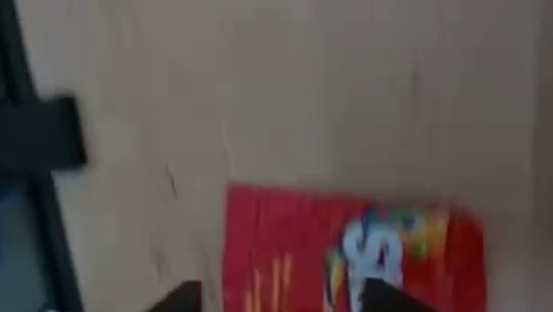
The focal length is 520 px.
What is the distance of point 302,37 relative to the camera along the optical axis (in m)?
0.130

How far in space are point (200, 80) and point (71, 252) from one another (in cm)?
8.9

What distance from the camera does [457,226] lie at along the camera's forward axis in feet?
0.399

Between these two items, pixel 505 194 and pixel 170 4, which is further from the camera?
pixel 170 4

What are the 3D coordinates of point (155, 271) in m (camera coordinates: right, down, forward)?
(-0.041, 0.039, 0.169)

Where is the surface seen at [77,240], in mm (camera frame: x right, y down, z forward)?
(-73, 31, 182)

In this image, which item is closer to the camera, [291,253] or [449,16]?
[449,16]

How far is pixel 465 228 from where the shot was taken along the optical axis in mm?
122

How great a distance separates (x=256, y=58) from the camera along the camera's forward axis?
137 mm

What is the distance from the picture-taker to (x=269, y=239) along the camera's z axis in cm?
14.1

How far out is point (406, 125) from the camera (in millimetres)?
124

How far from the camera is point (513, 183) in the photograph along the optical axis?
117mm

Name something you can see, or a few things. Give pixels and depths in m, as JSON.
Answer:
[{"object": "red packet", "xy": [290, 303], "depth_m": 0.137}]

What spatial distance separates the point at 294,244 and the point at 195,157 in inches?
1.56

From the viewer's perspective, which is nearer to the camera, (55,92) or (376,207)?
(376,207)

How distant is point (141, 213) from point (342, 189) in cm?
7.0

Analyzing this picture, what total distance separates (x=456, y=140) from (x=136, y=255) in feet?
0.354

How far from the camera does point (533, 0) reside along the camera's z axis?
0.109 metres
